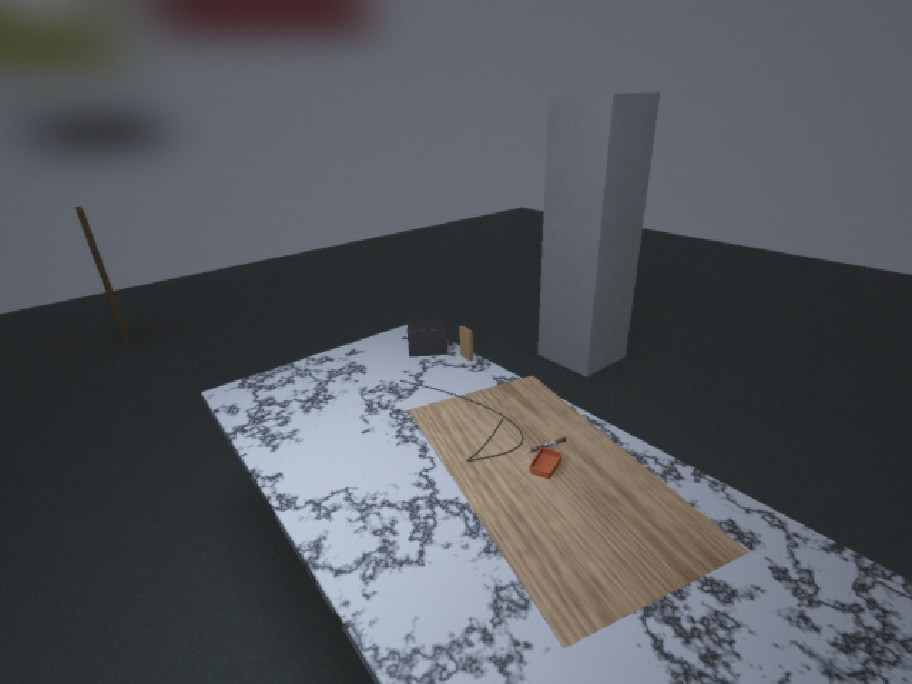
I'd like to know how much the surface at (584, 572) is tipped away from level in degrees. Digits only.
0
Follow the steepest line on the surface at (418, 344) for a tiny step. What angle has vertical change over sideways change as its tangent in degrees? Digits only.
90
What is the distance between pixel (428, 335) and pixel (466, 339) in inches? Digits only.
4
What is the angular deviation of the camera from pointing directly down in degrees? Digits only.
64
